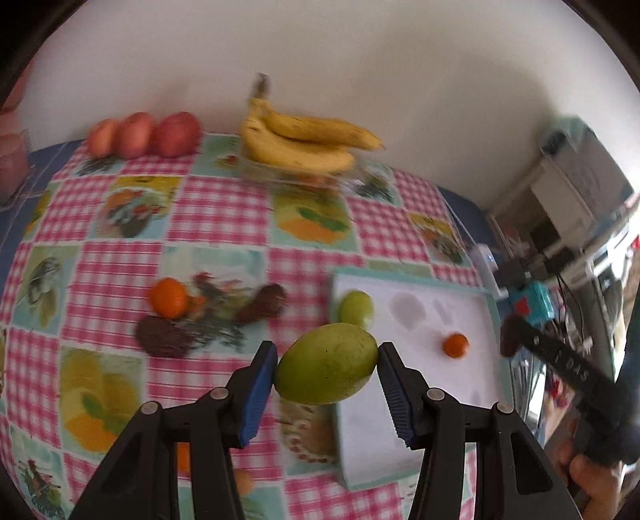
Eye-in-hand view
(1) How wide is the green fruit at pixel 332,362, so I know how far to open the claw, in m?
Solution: Approximately 0.044 metres.
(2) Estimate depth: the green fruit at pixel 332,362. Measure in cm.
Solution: Looks like 9.7 centimetres.
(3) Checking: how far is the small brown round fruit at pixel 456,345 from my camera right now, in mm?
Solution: 274 millimetres, roughly.
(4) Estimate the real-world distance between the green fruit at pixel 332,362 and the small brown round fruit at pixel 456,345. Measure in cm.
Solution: It's about 24.8 centimetres.
